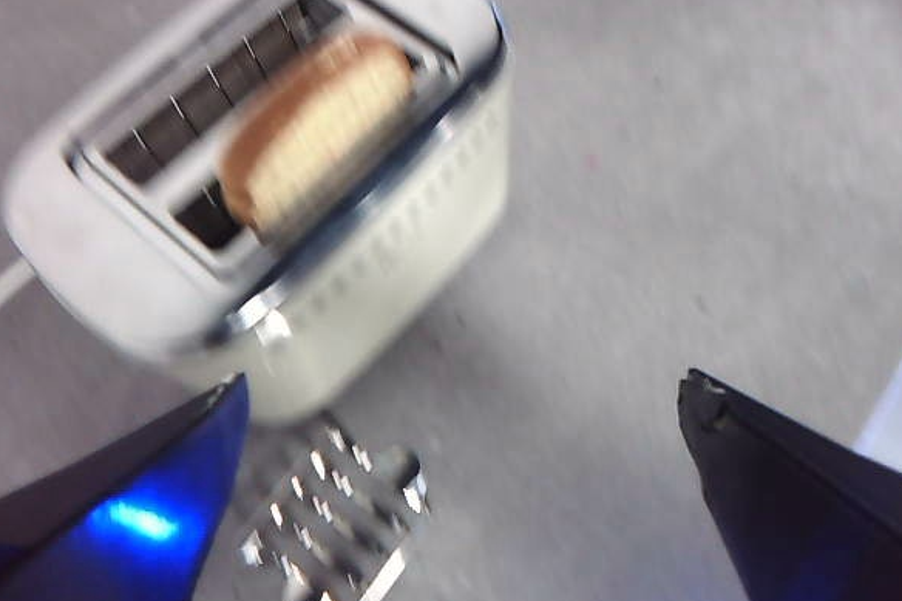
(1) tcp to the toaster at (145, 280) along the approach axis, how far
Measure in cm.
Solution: 17.4 centimetres.
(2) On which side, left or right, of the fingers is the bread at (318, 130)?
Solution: Left.
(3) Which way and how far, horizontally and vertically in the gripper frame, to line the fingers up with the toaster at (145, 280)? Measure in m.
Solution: Left: 0.142 metres, then down: 0.049 metres.
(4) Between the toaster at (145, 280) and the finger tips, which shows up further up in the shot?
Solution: The toaster at (145, 280).
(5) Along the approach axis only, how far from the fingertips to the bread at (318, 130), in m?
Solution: 0.187 metres.
